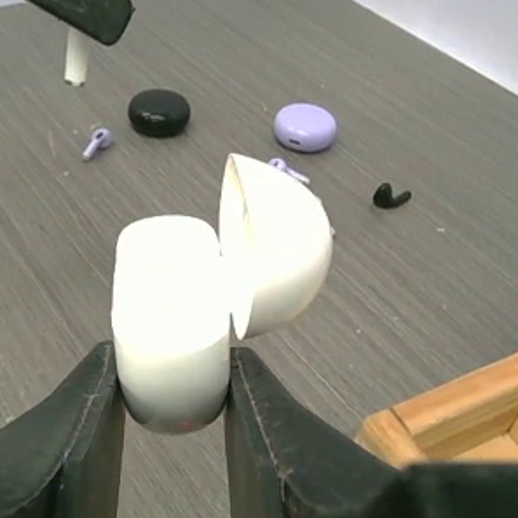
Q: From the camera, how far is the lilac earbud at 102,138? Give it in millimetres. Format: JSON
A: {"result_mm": 510}
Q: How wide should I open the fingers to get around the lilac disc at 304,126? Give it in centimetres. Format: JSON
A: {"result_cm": 4.6}
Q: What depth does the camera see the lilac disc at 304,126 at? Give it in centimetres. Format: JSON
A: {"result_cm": 52.2}
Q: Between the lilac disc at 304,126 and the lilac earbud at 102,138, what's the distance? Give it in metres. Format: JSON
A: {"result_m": 0.154}
